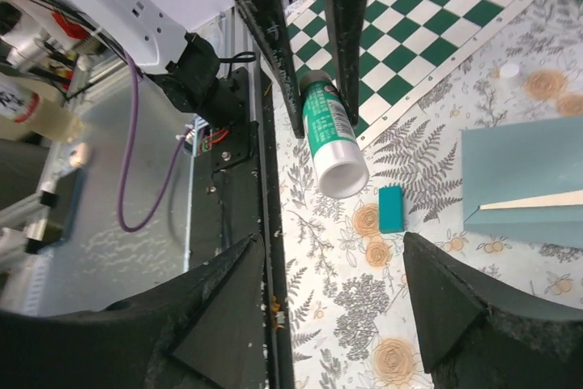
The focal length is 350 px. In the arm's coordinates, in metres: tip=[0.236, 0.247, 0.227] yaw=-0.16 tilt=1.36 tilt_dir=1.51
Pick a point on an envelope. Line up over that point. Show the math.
Envelope: at (568, 177)
Spot straight below the gripper: (435, 313)
Offset right in the image ≈ 0.138 m
Offset up in the image ≈ 0.112 m
Image right, in the arm's axes = (cos(yaw), sin(yaw)) = (cos(-0.16), sin(-0.16)) = (0.987, -0.159)
Image up, in the arm's axes = (-sin(yaw), cos(yaw)) = (0.159, 0.987)
Move = offset right · image right + offset up · image up = 0.138 · (0.987, -0.159) + 0.112 · (0.159, 0.987) = (0.154, 0.089) m
Goal = tip + move = (0.236, 0.247) + (0.154, 0.089) = (0.390, 0.336) m
Distance to move = √(0.154² + 0.089²) = 0.178 m
Already lined up (within 0.02 m)? 0.178 ≥ 0.02, so no
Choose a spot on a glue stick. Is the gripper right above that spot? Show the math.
Glue stick: at (342, 170)
Spot straight below the gripper: (435, 313)
Offset right in the image ≈ 0.017 m (measured parallel to the ground, though from here the point appears left of the landing spot)
Offset up in the image ≈ 0.015 m
Image right, in the arm's axes = (cos(yaw), sin(yaw)) = (cos(-0.16), sin(-0.16)) = (0.987, -0.159)
Image up, in the arm's axes = (-sin(yaw), cos(yaw)) = (0.159, 0.987)
Move = offset right · image right + offset up · image up = 0.017 · (0.987, -0.159) + 0.015 · (0.159, 0.987) = (0.019, 0.012) m
Goal = tip + move = (0.236, 0.247) + (0.019, 0.012) = (0.255, 0.259) m
Distance to move = √(0.019² + 0.012²) = 0.022 m
Lined up (within 0.02 m)? 0.022 ≥ 0.02, so no
